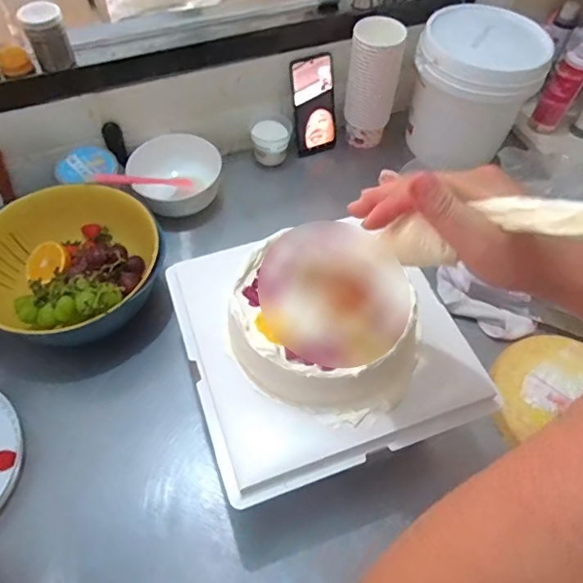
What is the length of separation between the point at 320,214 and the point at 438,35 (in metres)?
0.349

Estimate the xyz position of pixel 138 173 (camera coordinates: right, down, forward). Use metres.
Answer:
(-0.244, -0.188, 0.787)

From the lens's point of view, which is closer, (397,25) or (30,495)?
(30,495)

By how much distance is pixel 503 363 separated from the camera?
66.7cm

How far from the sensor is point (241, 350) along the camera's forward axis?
0.485m

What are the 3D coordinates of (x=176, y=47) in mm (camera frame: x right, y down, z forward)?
(-171, -362, 732)

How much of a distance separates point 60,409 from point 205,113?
1.719 feet

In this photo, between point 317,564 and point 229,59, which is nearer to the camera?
point 317,564

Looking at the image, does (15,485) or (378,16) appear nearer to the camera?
(15,485)

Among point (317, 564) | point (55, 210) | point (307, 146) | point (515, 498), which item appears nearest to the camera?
point (515, 498)

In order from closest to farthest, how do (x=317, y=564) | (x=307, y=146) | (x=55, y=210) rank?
1. (x=317, y=564)
2. (x=55, y=210)
3. (x=307, y=146)

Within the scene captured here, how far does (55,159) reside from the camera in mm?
770

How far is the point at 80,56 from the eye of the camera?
2.284 feet

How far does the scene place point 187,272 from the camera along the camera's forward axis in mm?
575

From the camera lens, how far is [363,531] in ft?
1.851

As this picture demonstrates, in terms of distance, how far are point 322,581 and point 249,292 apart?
319 mm

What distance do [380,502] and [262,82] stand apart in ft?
2.191

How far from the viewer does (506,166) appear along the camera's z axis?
2.762 feet

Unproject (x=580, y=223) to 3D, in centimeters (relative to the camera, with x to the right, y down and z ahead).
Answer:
(14.9, -3.5, 25.3)

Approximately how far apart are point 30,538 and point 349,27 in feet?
2.749

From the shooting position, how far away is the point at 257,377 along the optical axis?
0.490 metres

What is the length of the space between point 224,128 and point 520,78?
48.3 cm

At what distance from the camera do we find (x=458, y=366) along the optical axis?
51.1cm
